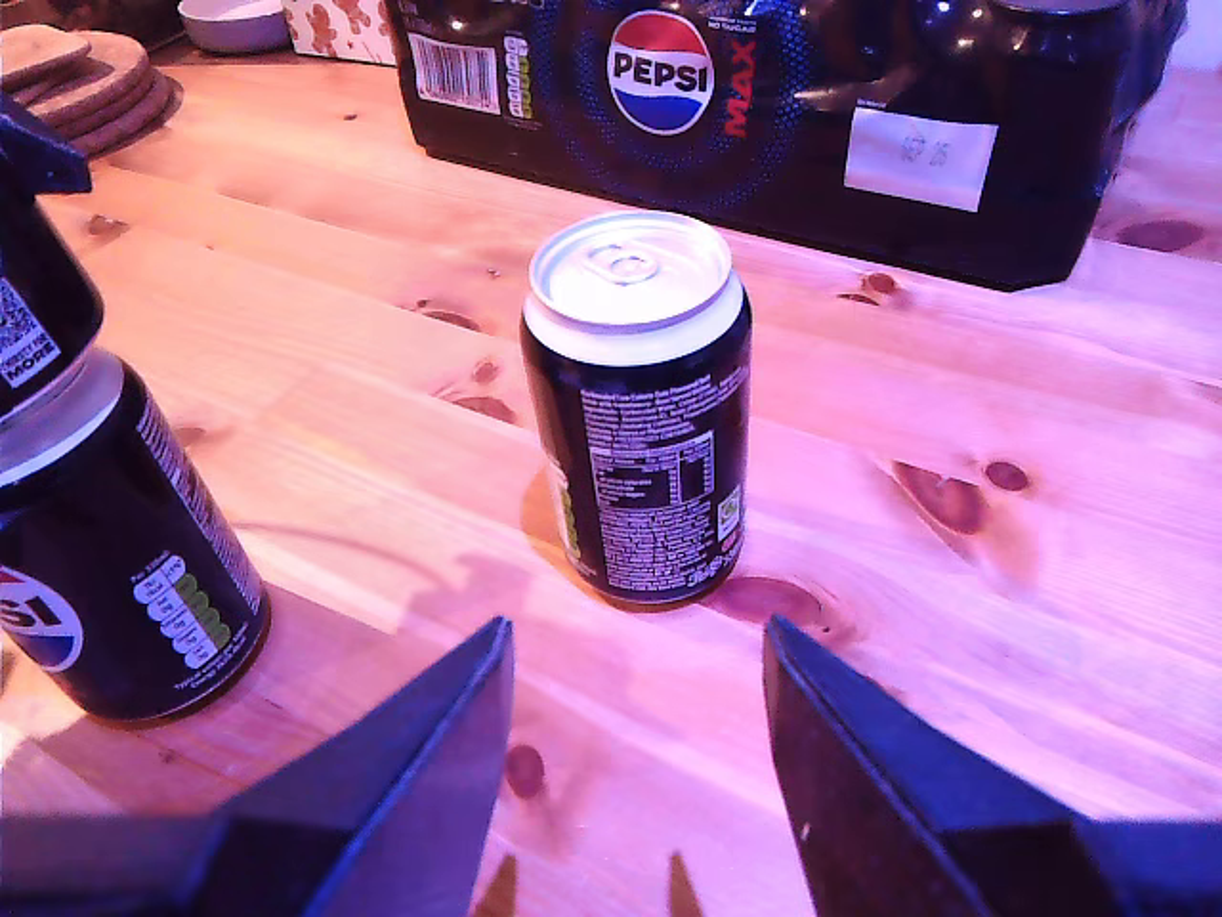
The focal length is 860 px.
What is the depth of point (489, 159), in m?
0.51
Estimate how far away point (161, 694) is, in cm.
25.7
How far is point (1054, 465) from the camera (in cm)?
32.0
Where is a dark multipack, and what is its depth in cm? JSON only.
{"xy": [800, 113], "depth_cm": 39.5}
